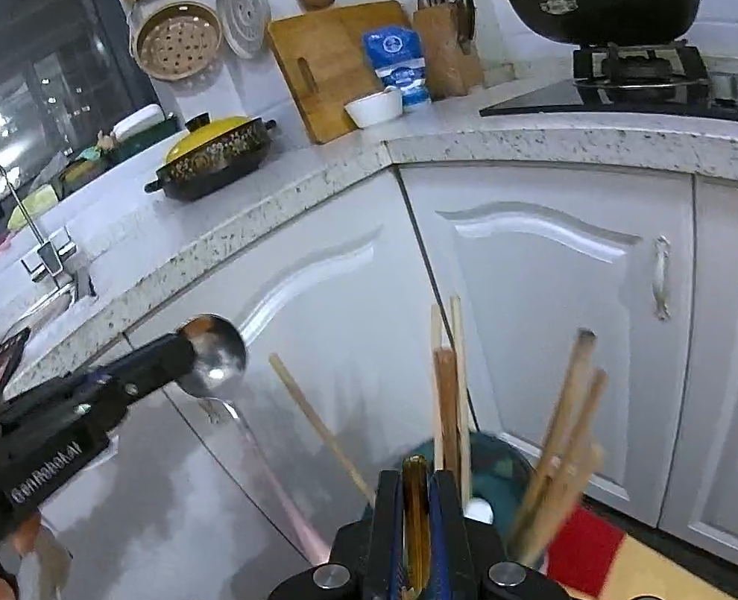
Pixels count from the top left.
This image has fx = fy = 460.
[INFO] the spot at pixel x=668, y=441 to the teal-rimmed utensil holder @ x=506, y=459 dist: 46.2 cm
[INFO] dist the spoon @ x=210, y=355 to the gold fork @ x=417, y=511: 13.6 cm
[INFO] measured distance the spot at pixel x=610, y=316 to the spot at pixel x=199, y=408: 55.8 cm
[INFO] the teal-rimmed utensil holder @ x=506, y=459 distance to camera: 26.3 cm
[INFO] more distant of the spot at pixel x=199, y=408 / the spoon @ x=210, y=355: the spot at pixel x=199, y=408
